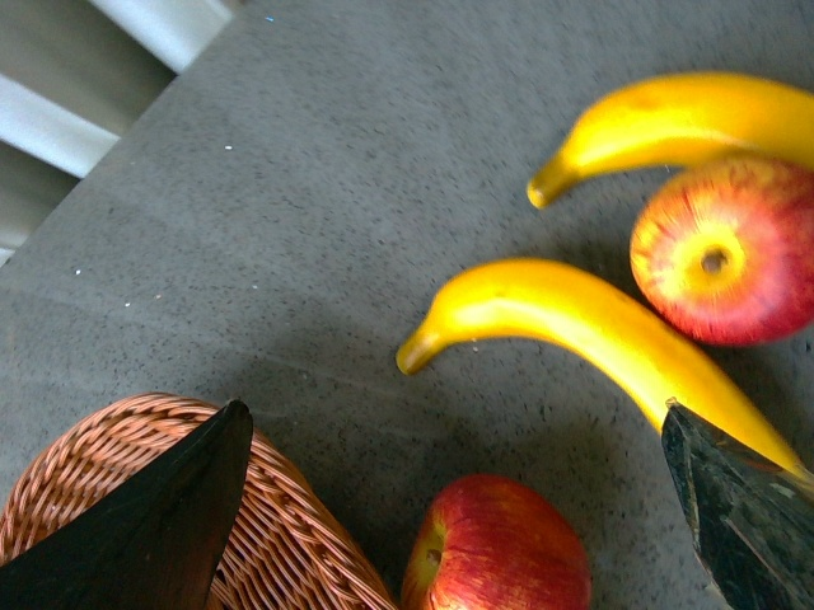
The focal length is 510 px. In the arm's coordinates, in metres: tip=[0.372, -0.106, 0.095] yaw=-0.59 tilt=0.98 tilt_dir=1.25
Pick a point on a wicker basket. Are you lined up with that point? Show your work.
Wicker basket: at (116, 464)
Where the gripper would land, going straight down: (542, 485)
Offset right in the image ≈ -0.230 m
Offset up in the image ≈ 0.010 m
Image right, in the arm's axes = (cos(yaw), sin(yaw)) = (cos(-0.59), sin(-0.59)) = (0.831, -0.556)
Image up, in the arm's axes = (-sin(yaw), cos(yaw)) = (0.556, 0.831)
Move = offset right × image right + offset up × image up = -0.230 × (0.831, -0.556) + 0.010 × (0.556, 0.831) = (-0.186, 0.136) m
Target = tip + move = (0.372, -0.106) + (-0.186, 0.136) = (0.186, 0.030) m
Length of the move = √((-0.186)² + 0.136²) = 0.230 m
Lined up (within 0.02 m)? 0.230 ≥ 0.02, so no
